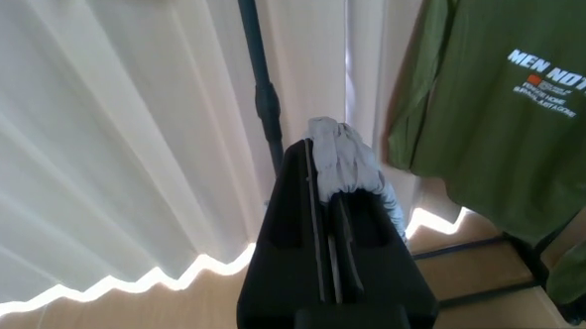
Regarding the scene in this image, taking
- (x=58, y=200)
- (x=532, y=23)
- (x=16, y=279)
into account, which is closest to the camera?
(x=532, y=23)

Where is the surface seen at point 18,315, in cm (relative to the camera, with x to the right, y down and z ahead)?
(-97.8, 53.9, 112.2)

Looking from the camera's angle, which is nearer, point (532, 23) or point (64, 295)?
point (532, 23)

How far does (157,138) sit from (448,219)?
982mm

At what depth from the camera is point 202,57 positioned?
62.5 cm

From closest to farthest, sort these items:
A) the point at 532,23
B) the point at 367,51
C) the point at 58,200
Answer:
1. the point at 532,23
2. the point at 367,51
3. the point at 58,200

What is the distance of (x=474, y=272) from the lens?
1049mm

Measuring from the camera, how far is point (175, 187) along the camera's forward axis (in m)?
0.876

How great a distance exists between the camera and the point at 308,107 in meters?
0.732

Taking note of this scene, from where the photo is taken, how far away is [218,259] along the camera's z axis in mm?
1147

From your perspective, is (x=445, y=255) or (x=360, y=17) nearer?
(x=360, y=17)

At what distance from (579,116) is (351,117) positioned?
0.406 m

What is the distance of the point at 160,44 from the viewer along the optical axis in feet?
1.941

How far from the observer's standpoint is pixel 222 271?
1.143 m

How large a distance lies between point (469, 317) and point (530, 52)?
2.651 feet

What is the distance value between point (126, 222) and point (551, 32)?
3.503ft

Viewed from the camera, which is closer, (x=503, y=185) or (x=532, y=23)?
(x=532, y=23)

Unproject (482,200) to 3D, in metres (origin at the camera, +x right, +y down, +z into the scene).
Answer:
(0.450, 0.086, 0.758)

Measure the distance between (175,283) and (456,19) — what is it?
3.716 ft

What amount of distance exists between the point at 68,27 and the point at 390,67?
0.607m

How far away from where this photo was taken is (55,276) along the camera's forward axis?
3.615ft

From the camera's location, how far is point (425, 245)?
1.130 metres

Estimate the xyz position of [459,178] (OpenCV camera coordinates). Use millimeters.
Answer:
(401, 35, 770)
